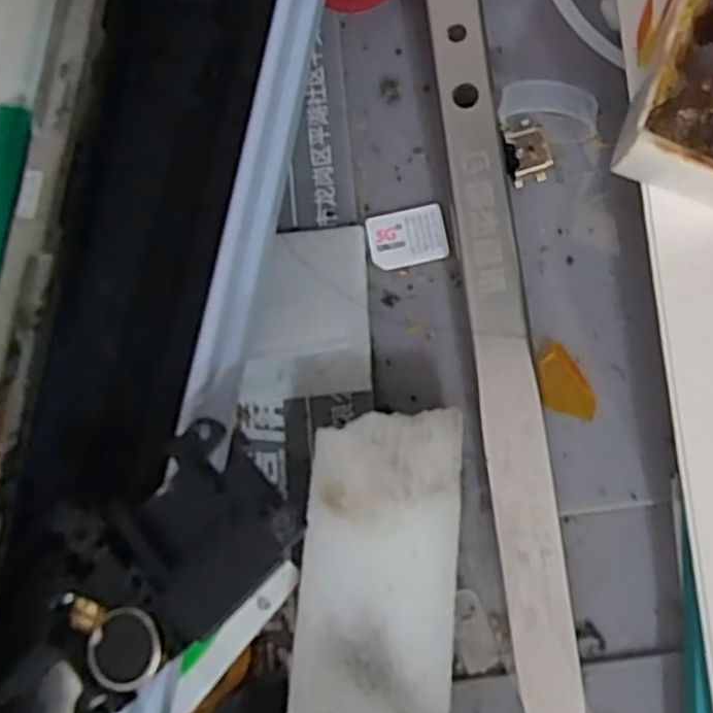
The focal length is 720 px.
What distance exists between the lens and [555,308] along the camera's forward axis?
0.111 m

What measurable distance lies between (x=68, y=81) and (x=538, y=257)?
6.9 cm

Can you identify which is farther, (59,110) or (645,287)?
(645,287)

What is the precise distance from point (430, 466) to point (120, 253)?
0.162 feet

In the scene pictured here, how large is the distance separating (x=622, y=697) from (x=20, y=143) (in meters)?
0.105

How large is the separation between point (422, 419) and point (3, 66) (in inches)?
2.59

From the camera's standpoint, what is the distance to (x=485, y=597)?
0.112 meters

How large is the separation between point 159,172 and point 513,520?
68mm

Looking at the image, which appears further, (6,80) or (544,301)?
(544,301)

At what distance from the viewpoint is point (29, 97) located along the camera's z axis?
8.2 cm

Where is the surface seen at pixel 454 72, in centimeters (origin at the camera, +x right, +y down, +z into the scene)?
(1.5, -4.4, 10.6)

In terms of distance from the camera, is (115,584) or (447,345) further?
(447,345)

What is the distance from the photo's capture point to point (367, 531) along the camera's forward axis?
3.99 inches

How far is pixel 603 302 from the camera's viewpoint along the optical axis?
0.110 meters

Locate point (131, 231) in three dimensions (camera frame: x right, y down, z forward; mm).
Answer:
(-28, -16, 97)

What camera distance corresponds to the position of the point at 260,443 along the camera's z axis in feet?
0.390

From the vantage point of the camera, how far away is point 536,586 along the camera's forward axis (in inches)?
4.21

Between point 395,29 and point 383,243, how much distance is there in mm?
38

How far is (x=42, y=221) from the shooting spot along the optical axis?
8.3 cm

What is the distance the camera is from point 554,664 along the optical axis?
106 millimetres

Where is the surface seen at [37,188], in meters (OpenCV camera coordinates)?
(-0.033, -0.019, 0.083)
